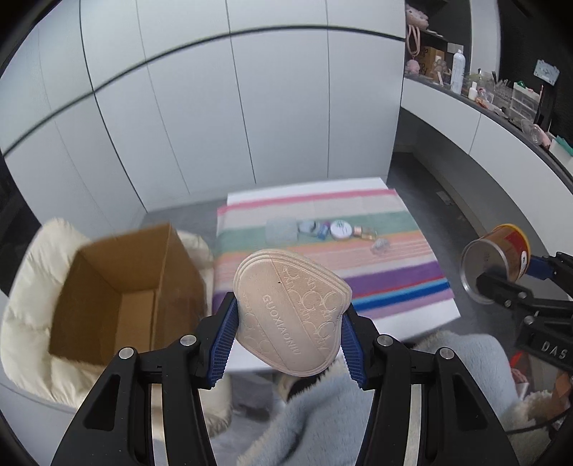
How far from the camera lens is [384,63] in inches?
31.23

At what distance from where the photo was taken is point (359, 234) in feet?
1.798

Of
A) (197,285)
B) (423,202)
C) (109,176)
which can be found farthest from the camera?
(423,202)

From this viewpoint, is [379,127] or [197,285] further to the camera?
[379,127]

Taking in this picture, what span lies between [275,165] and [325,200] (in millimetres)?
734

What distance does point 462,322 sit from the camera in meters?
0.756

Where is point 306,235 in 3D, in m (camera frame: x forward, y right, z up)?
(0.570, 0.054, 0.016)

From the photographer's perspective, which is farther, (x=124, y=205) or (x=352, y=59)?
(x=124, y=205)

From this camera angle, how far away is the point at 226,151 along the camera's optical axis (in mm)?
1189

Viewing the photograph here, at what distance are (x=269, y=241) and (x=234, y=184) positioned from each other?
939 millimetres

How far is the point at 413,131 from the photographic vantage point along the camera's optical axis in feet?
5.303

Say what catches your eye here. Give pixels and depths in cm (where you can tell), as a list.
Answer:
- cream padded seat [29, 287]
- open brown cardboard box [121, 287]: 48.6 cm

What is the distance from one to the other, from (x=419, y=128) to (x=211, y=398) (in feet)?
7.481

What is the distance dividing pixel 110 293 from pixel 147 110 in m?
1.036

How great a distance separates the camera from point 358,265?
0.499 metres

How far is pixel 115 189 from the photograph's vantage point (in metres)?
1.088

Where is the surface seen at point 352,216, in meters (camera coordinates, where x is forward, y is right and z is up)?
(0.605, 0.189, 0.071)

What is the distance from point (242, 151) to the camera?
1.199 metres
